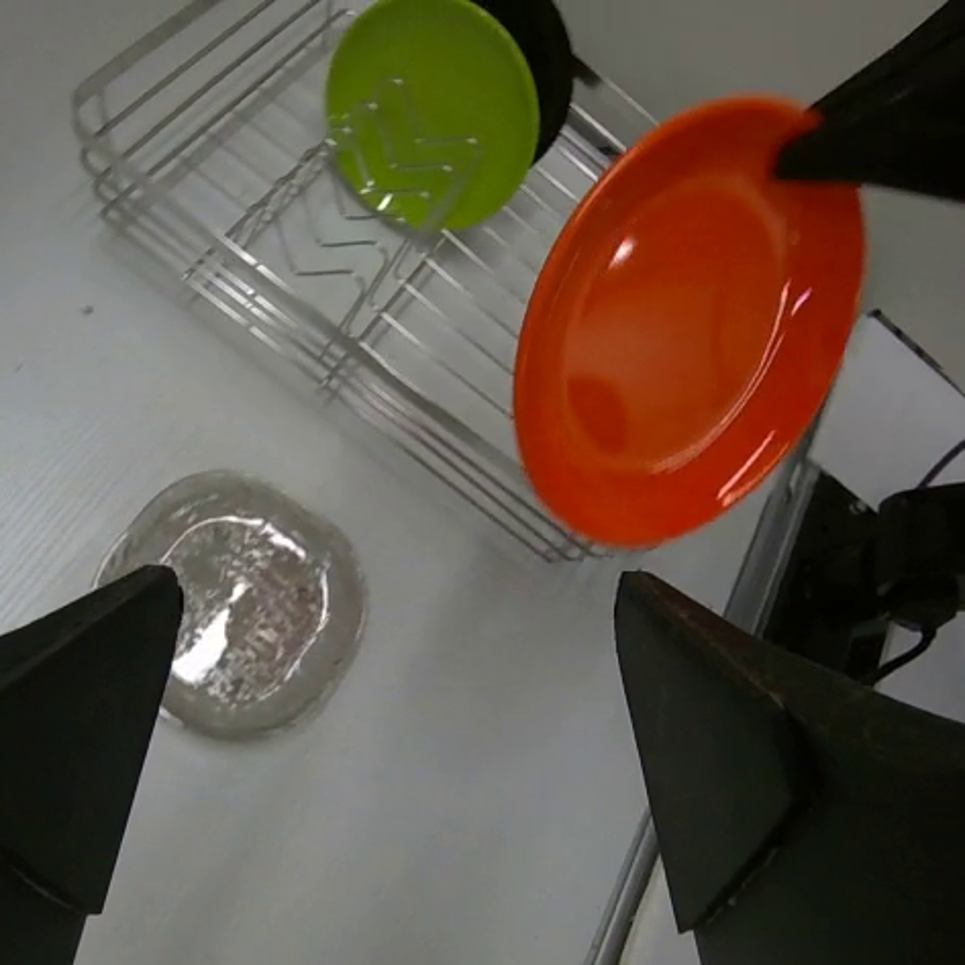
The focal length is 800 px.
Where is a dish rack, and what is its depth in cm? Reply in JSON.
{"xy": [207, 137], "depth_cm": 55.8}
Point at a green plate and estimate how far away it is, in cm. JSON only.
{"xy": [433, 117], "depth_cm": 53.2}
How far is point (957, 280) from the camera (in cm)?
70.4
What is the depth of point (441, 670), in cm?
50.7
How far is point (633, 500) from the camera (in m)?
0.292
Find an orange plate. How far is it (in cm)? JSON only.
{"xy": [692, 307], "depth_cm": 27.8}
